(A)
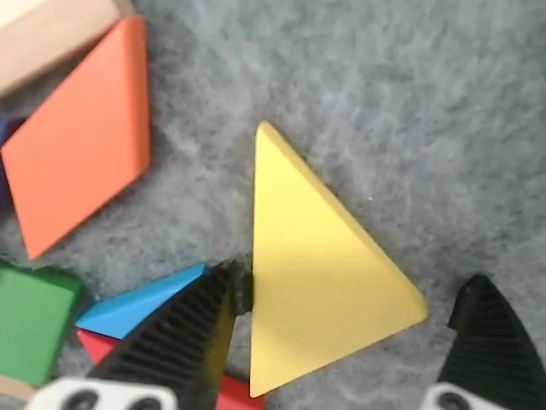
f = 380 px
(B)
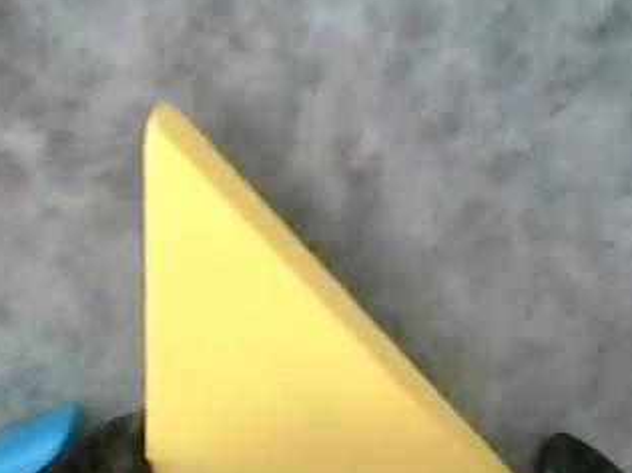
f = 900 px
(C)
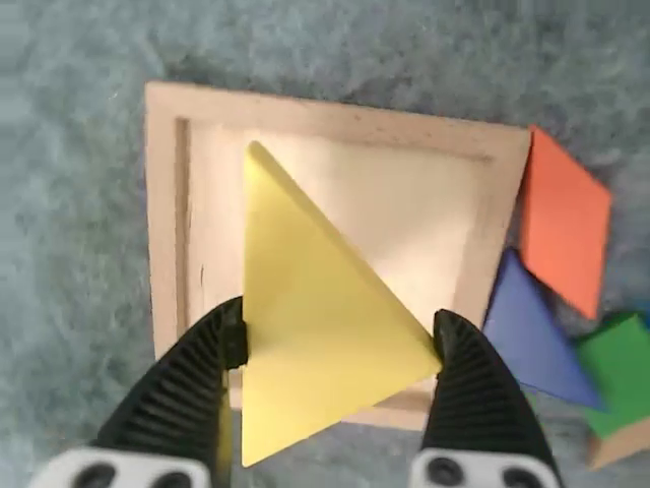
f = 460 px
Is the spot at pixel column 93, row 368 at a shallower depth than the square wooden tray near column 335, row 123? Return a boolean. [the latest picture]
False

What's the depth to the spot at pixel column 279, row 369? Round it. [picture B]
0.10 meters

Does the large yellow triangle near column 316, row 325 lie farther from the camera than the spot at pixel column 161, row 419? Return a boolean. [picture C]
True

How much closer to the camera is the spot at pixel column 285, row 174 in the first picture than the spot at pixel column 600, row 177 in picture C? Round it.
0.06 meters

